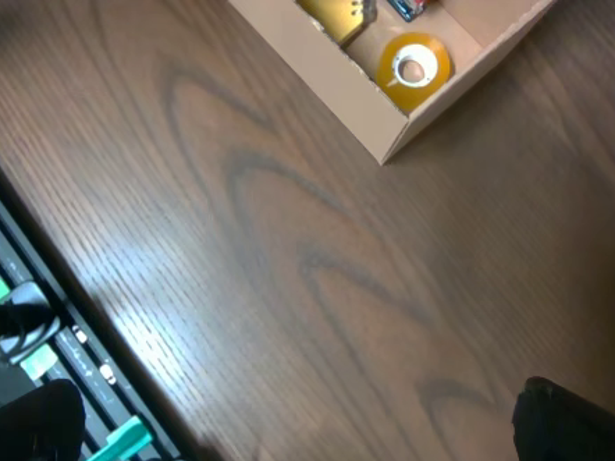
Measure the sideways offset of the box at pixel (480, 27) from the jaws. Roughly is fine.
right 15 cm
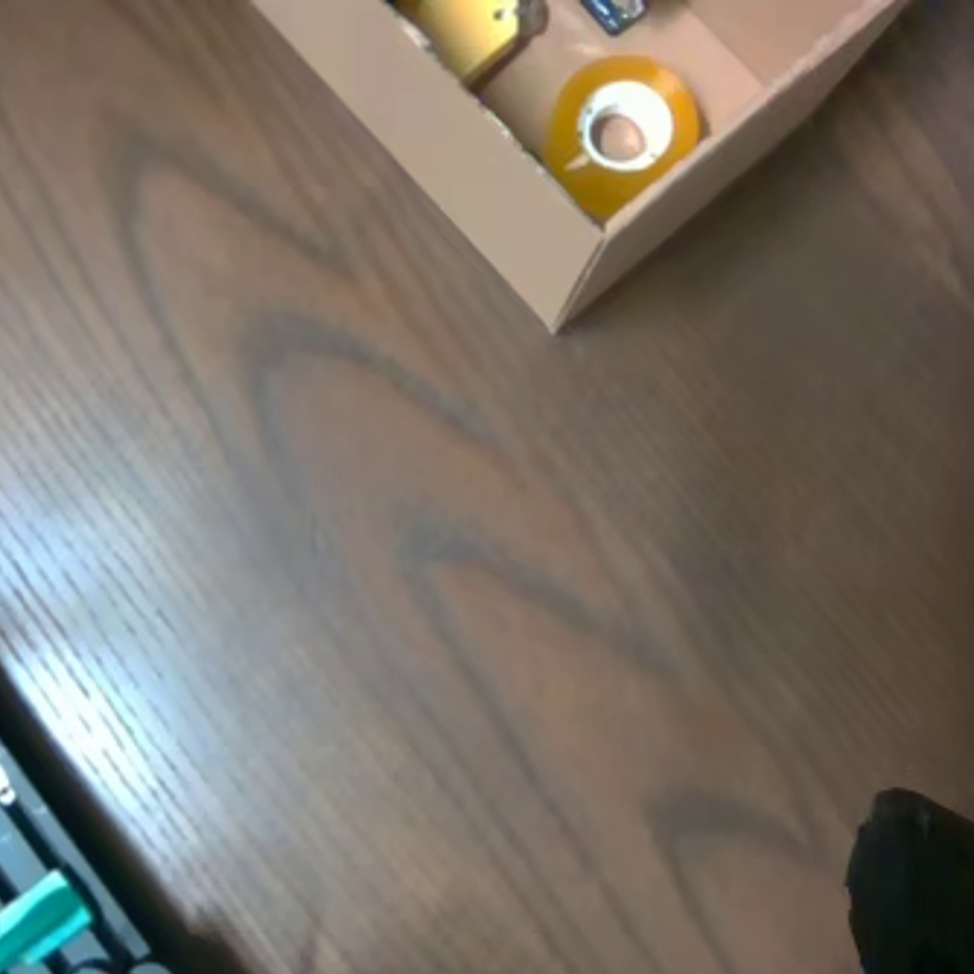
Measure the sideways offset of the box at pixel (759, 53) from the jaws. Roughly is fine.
right 15 cm
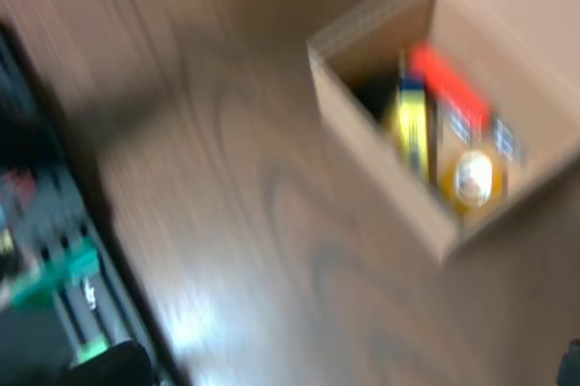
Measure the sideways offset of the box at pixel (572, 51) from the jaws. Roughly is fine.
right 18 cm
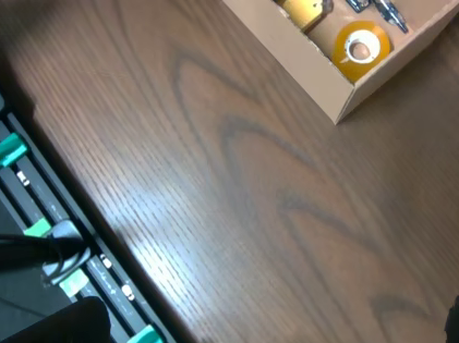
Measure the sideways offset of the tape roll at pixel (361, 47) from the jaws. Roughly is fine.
right 9 cm
